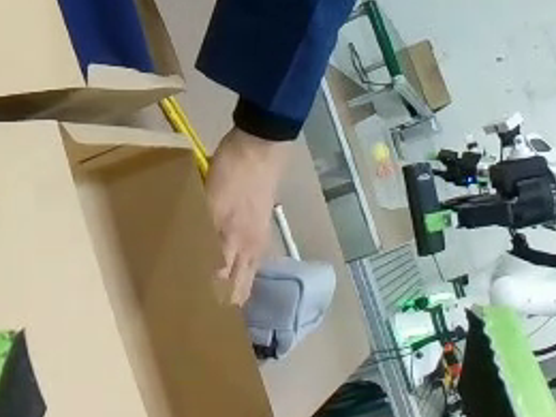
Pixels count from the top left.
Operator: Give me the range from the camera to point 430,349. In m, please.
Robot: 2.10 m
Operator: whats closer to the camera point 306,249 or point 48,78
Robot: point 48,78
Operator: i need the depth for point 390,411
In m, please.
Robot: 2.19 m
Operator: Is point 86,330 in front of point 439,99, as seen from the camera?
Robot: yes
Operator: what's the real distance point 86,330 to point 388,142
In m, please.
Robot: 2.16 m
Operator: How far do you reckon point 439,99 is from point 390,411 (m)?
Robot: 1.21 m
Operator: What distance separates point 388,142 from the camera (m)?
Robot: 2.49 m
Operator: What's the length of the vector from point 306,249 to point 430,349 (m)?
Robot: 1.14 m
